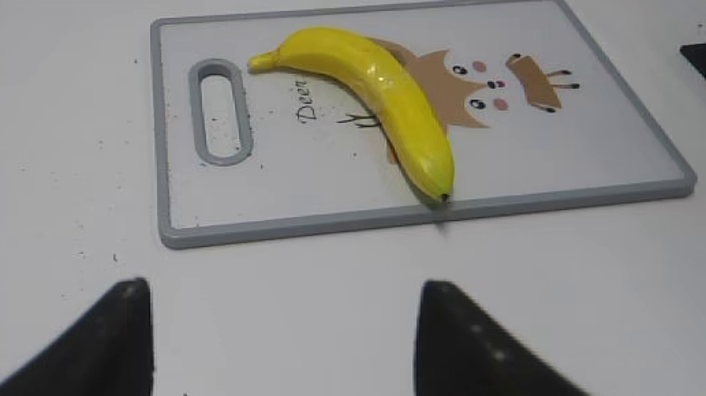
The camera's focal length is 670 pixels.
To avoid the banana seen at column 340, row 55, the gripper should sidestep left.
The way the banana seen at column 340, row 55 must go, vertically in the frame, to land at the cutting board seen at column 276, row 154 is down.
